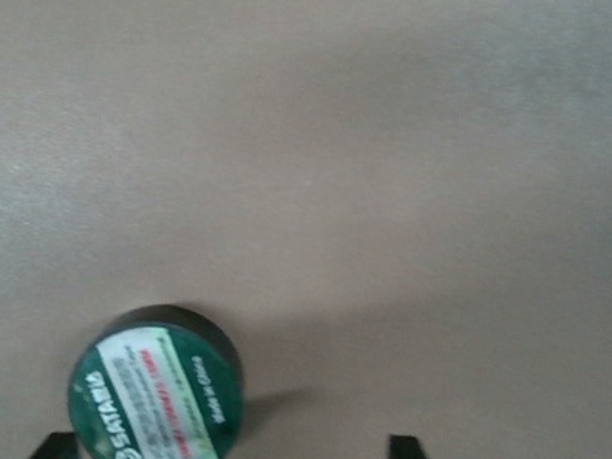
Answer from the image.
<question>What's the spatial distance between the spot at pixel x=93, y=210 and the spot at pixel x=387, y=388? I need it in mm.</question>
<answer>108 millimeters</answer>
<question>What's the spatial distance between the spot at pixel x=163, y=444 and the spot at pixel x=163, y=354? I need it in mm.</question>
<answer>29 millimeters</answer>
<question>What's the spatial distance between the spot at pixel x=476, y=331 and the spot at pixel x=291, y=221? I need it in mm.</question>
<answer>68 millimeters</answer>
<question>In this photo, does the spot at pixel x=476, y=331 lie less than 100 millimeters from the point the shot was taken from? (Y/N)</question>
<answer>N</answer>
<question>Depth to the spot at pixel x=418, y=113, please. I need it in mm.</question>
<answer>180 millimeters</answer>
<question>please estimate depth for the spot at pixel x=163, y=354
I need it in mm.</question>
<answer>170 millimeters</answer>
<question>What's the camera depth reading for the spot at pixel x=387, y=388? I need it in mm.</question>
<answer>193 millimeters</answer>
